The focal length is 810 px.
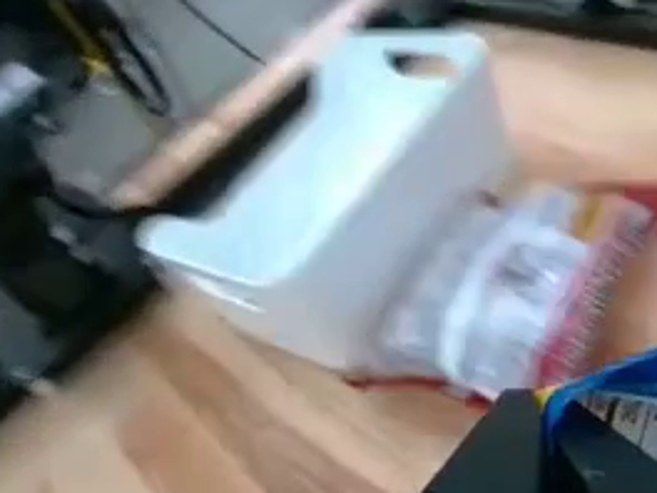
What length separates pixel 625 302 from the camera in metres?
0.37

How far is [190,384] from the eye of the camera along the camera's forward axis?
0.50 metres

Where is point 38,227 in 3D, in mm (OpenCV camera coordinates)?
(-184, -11, 564)

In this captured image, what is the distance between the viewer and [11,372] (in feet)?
1.87

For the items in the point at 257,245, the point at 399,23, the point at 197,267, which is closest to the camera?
the point at 197,267

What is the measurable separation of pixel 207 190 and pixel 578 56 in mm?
299

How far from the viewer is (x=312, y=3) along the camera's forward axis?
10.308 feet

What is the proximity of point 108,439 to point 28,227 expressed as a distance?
150 mm

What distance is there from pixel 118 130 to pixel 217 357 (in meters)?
2.67

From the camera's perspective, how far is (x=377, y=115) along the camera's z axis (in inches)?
21.69

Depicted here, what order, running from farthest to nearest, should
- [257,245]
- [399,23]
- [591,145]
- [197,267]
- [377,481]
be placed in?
[399,23] > [257,245] > [591,145] > [197,267] > [377,481]

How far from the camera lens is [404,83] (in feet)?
1.73

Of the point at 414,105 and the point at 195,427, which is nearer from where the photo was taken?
the point at 195,427

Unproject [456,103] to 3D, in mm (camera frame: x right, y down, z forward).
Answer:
(70, -77, 435)

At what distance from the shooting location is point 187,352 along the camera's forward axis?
52.6 centimetres

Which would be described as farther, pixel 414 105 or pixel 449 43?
pixel 414 105

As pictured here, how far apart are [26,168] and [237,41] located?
276.0 centimetres

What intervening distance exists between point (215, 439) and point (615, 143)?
284 millimetres

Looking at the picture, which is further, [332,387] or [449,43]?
[449,43]

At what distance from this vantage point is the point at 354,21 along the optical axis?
701 millimetres

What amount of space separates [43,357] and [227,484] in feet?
0.66

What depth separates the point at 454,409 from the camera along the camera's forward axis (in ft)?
1.25

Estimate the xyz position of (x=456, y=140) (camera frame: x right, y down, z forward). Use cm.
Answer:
(7.1, -5.7, 44.0)
